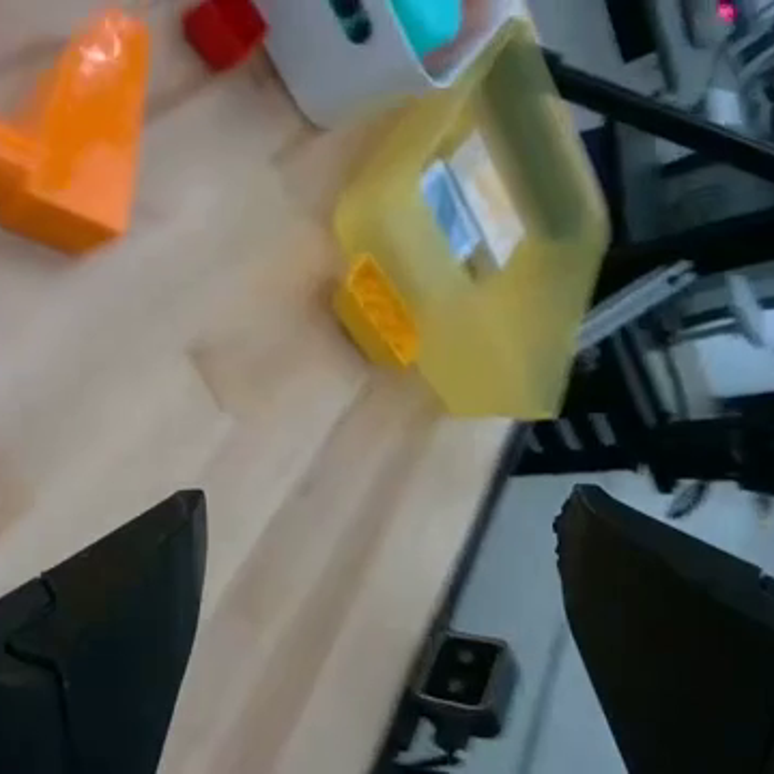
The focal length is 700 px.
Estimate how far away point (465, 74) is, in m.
0.435
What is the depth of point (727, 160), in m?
0.544
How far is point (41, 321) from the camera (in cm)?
26.6
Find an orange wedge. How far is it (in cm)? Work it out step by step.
Position in the image: (61, 142)
Edge pixels: (37, 87), (133, 203)
Apparent size = √((133 - 37)² + (203 - 87)²) = 151 px
Actual size ≈ 5.5 cm
Distance from the camera = focal length × actual size / apparent size = 700 × 5.5 / 151 = 25.5 cm
